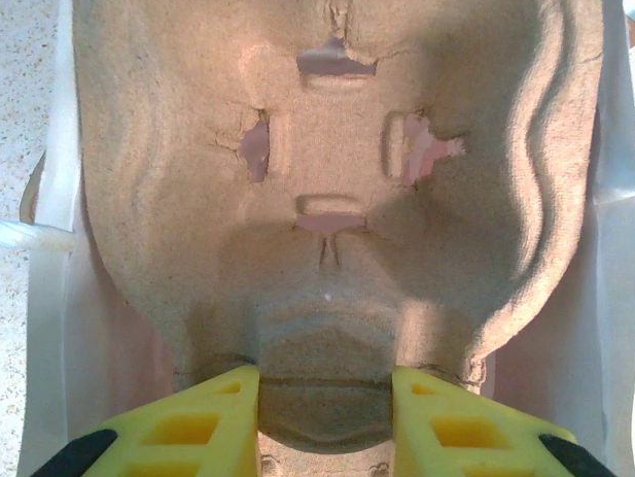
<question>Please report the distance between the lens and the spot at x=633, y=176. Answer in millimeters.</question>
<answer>76 mm</answer>
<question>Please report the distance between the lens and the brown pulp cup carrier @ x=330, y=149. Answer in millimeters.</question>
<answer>117 mm</answer>
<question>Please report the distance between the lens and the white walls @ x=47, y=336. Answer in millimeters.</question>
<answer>82 mm</answer>
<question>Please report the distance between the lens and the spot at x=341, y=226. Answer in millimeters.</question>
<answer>119 mm</answer>
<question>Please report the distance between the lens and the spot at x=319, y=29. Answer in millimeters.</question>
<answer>102 mm</answer>
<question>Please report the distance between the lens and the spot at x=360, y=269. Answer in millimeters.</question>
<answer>98 mm</answer>
